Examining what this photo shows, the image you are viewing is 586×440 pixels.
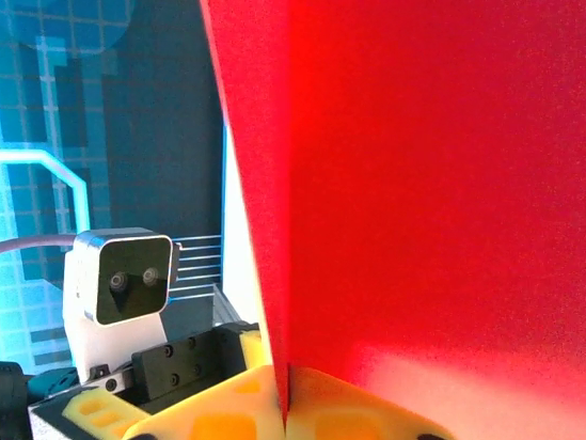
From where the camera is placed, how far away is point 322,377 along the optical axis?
0.081 metres

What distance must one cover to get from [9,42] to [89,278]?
1.598 ft

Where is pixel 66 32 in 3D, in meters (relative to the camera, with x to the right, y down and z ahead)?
(-0.293, -0.243, 0.535)

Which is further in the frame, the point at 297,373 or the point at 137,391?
the point at 137,391

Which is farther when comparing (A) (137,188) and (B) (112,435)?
(A) (137,188)

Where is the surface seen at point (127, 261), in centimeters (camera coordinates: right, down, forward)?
(-7.9, 2.0, 19.6)

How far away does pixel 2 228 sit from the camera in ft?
1.873

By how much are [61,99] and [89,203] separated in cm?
14.8

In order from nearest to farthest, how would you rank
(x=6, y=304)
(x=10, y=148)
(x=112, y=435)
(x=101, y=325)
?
(x=112, y=435) < (x=101, y=325) < (x=10, y=148) < (x=6, y=304)

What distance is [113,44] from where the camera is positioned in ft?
1.840

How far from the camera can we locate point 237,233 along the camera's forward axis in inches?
23.98

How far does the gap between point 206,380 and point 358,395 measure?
0.570 ft

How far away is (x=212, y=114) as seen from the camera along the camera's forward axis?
25.15 inches

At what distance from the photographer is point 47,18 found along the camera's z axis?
523 mm

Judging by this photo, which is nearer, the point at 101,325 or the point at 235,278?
the point at 101,325

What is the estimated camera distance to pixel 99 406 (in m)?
0.147

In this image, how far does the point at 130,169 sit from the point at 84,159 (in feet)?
0.209

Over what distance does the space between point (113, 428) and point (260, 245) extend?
4.10 inches

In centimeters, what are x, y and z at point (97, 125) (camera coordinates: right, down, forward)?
(-27.5, -13.3, 58.2)

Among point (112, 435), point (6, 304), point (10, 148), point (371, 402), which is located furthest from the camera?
point (6, 304)

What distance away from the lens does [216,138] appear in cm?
65.3

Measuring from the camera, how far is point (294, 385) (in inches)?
3.07

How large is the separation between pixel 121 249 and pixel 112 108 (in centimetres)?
46.0
